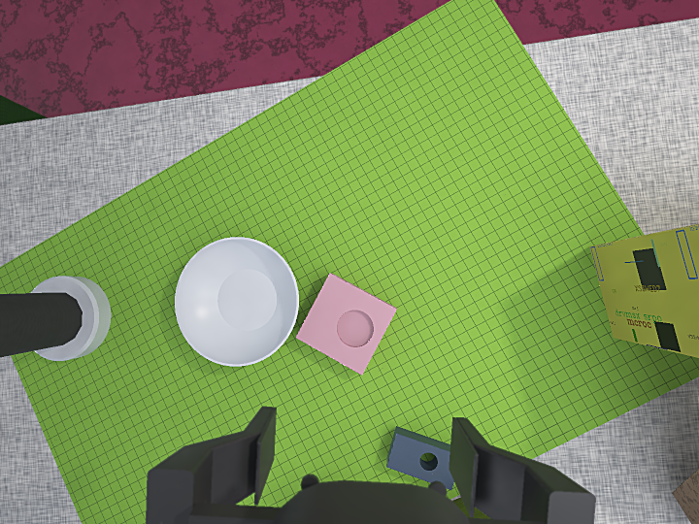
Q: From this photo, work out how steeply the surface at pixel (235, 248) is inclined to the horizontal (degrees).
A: 47 deg
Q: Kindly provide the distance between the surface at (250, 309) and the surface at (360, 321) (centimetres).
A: 11.6 cm
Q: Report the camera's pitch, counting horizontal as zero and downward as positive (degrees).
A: 83 deg
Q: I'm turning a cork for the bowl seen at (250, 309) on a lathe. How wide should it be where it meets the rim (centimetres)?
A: 12.0 cm
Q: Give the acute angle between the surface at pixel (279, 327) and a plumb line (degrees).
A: 52 deg
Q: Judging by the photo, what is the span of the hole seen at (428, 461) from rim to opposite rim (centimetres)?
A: 1.6 cm
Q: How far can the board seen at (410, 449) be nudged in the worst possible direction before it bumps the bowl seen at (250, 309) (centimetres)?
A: 13.6 cm
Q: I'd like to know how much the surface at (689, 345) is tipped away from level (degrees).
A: 90 deg
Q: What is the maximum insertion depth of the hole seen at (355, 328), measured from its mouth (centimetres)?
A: 0.5 cm
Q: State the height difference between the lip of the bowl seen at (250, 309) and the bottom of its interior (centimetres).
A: 2.9 cm
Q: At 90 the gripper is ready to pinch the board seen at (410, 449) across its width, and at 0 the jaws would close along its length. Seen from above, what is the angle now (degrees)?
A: 13 deg
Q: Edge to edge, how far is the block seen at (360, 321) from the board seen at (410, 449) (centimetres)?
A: 6.3 cm
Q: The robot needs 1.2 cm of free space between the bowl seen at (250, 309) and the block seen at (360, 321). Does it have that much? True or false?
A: false
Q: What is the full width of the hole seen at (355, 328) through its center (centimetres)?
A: 3.5 cm
